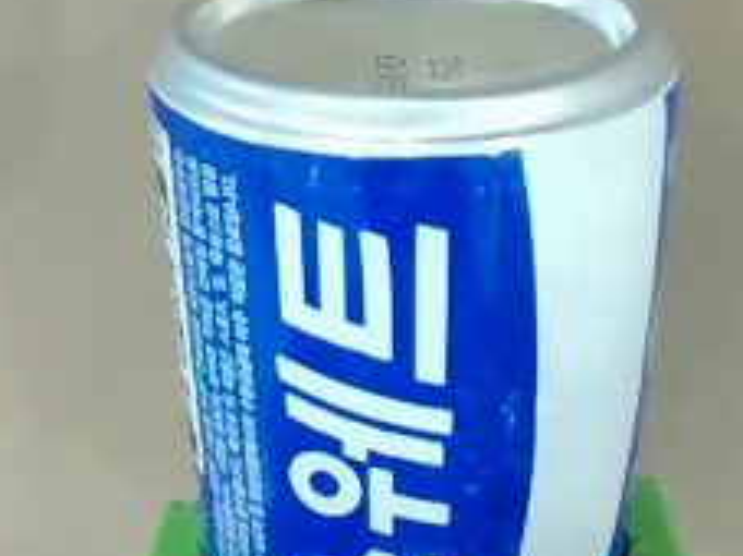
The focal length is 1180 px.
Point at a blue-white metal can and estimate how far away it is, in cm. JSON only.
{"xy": [417, 145], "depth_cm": 9.0}
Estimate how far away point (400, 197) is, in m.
0.091
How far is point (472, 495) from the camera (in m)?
0.103
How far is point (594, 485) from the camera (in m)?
0.108
